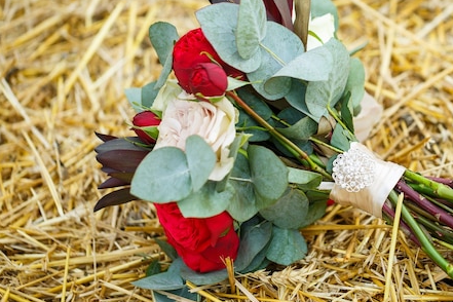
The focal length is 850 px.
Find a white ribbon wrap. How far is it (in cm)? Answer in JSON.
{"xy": [364, 179], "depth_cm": 71.3}
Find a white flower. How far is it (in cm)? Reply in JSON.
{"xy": [201, 125], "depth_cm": 68.0}
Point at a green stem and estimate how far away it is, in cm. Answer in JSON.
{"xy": [449, 266], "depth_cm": 69.5}
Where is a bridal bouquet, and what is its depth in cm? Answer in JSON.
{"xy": [285, 148], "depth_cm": 74.0}
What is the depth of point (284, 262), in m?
0.750
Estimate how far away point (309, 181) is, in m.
0.712
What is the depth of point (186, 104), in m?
0.699
